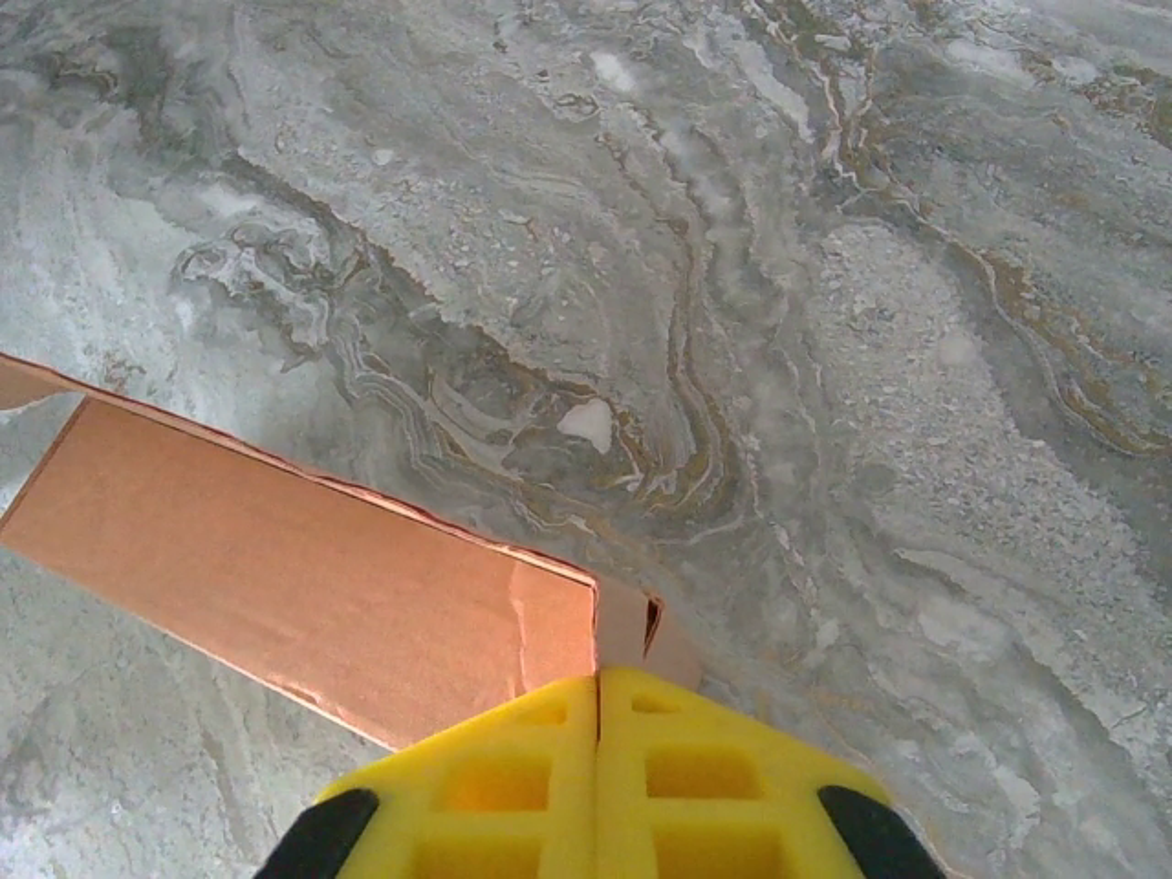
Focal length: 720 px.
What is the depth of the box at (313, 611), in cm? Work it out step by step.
Physical size ~ 4.1 cm
Endpoints: (284, 691), (361, 487)
Size in the image = sqrt((361 - 284)**2 + (691 - 487)**2) = 218 px
Distance from the camera = focal length * physical size / size in the image = 720 * 4.1 / 218 = 13.5 cm
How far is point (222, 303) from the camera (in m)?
0.320
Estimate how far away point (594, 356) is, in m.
0.268
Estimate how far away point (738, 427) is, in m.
0.245
